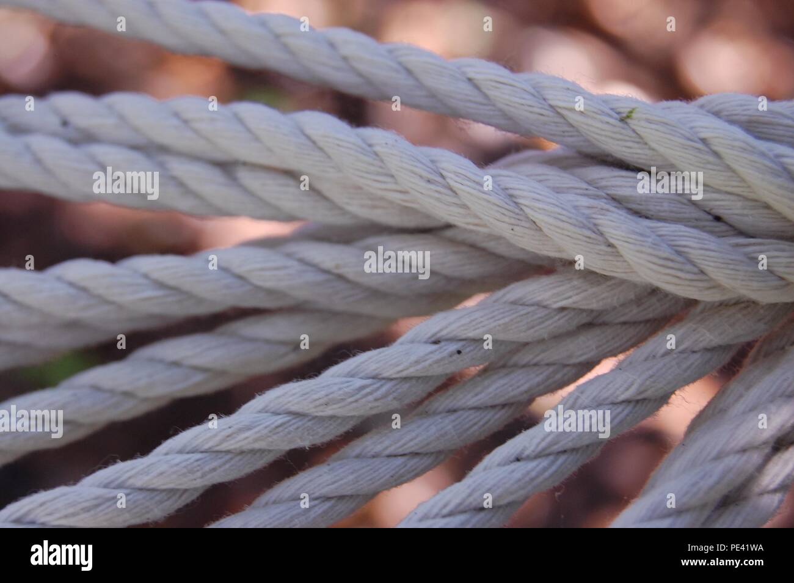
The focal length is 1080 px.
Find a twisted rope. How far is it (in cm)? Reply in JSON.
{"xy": [451, 418], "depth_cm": 19.9}
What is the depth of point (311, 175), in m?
0.208
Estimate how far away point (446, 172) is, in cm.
19.4
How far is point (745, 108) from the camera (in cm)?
19.3
